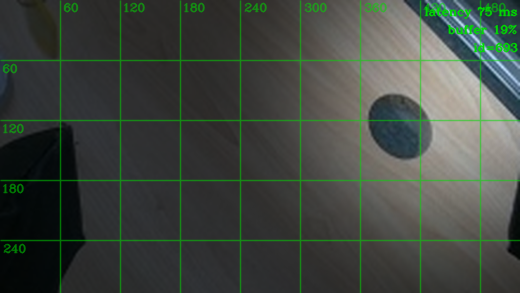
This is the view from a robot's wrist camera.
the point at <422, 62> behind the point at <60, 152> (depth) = 30.0cm
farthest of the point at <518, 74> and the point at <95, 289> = the point at <518, 74>
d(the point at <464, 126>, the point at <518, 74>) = 93.2cm
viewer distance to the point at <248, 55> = 34.8cm
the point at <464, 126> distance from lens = 37.8cm
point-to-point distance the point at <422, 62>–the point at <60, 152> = 34.4cm
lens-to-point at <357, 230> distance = 33.1cm
